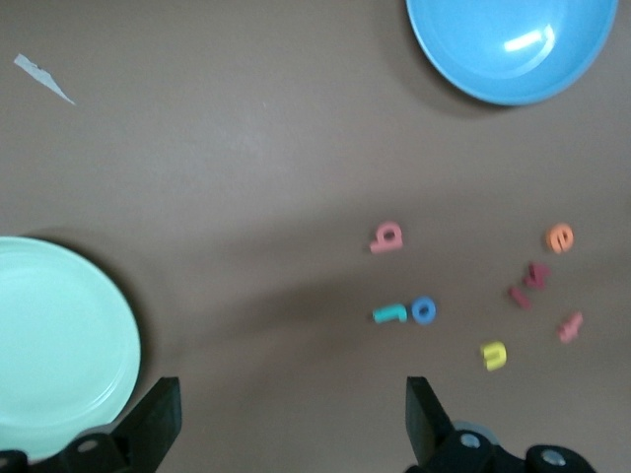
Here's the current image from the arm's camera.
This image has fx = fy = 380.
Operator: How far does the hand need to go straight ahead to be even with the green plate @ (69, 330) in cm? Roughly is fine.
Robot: 18
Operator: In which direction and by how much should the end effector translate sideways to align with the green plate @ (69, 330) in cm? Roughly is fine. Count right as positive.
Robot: -22
